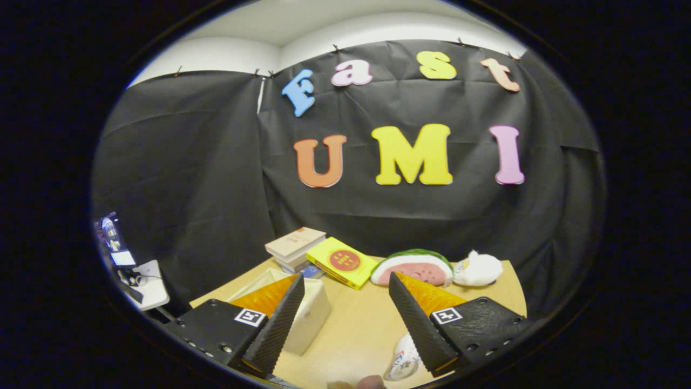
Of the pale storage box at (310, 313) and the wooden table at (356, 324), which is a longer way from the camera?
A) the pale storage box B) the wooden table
B
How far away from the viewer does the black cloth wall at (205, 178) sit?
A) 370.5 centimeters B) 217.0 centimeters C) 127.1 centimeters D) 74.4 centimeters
D
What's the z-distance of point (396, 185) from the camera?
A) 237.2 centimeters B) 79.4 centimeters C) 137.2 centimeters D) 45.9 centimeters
B
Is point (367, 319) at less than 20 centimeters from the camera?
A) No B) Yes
A
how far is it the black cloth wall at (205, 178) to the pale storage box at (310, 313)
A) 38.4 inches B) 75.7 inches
A
